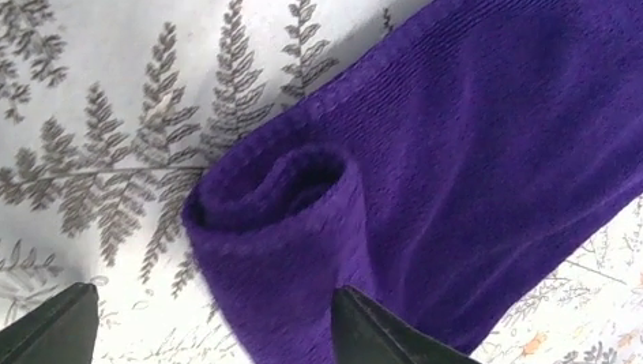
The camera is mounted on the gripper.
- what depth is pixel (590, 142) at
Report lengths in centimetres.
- approx. 24.2 centimetres
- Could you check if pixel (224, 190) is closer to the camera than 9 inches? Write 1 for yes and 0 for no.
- 1
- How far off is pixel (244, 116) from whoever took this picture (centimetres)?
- approx. 15.0 centimetres
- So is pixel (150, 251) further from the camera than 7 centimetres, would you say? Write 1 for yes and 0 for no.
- 1
